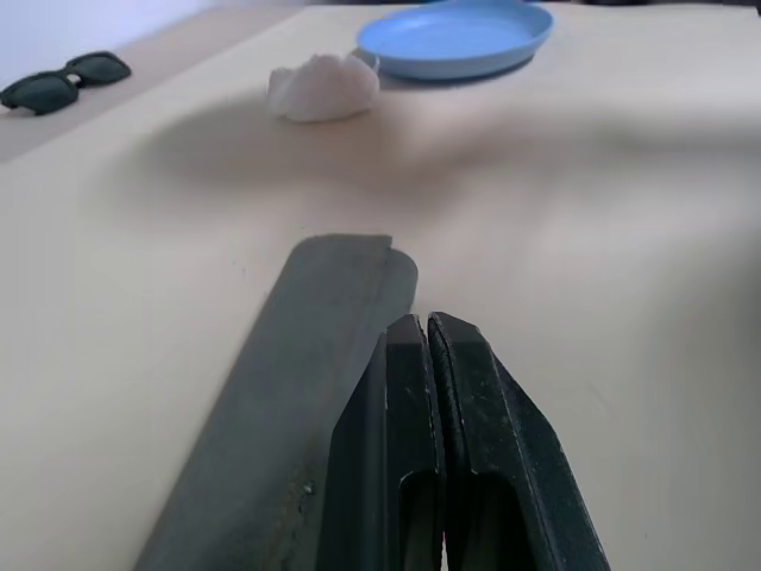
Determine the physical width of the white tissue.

0.050 metres

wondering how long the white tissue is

0.090 metres

